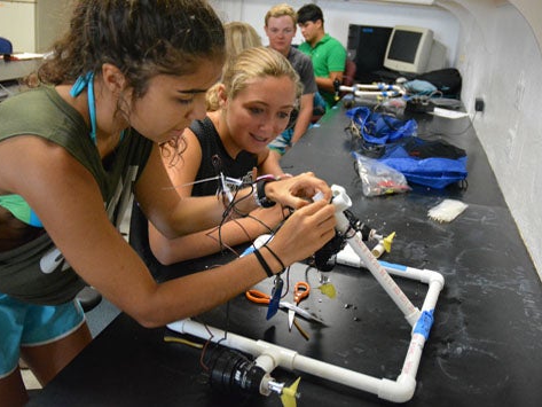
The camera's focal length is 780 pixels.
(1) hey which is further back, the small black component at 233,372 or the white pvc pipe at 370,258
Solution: The white pvc pipe
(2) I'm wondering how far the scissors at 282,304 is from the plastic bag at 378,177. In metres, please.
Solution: 0.88 meters
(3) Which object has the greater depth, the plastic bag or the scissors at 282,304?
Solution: The plastic bag
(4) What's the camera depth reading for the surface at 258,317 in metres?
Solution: 1.49 meters
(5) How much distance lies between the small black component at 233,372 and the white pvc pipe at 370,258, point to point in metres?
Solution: 0.37 meters
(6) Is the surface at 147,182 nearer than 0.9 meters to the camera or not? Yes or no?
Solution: No
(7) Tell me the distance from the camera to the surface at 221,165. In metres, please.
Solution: 2.01 meters
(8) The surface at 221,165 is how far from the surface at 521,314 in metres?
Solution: 0.83 meters
